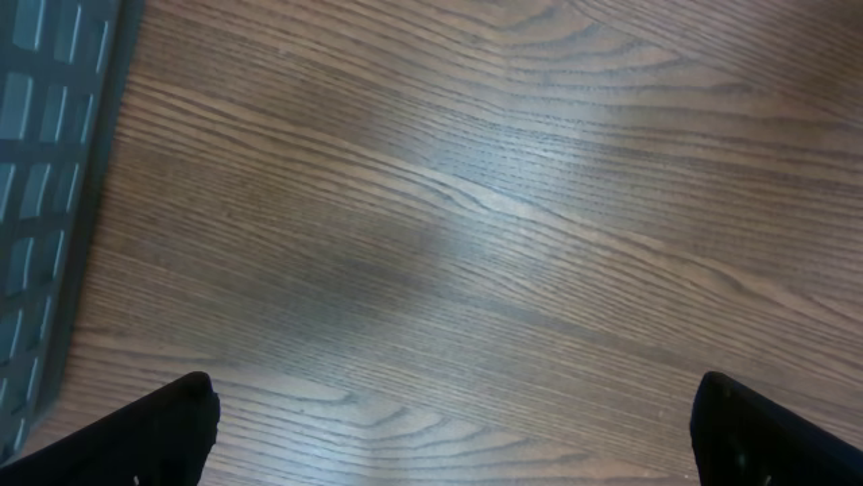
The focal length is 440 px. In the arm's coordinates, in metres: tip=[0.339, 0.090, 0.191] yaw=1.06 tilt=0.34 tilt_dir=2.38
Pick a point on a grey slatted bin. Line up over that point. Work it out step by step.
Grey slatted bin: at (68, 38)
Spot straight below the gripper: (406, 258)
Gap right in the picture ≈ -0.151 m
Gap up in the picture ≈ 0.109 m
Picture right, in the arm's axes = (cos(yaw), sin(yaw)) = (cos(1.06), sin(1.06)) = (0.489, 0.872)
Picture up, in the arm's axes = (-sin(yaw), cos(yaw)) = (-0.872, 0.489)
Move = gap right × picture right + gap up × picture up = -0.151 × (0.489, 0.872) + 0.109 × (-0.872, 0.489) = (-0.169, -0.078) m
Target = tip + move = (0.339, 0.090) + (-0.169, -0.078) = (0.170, 0.012) m
Length of the move = √((-0.169)² + (-0.078)²) = 0.186 m
Lined up already (within 0.02 m)? 0.186 ≥ 0.02, so no
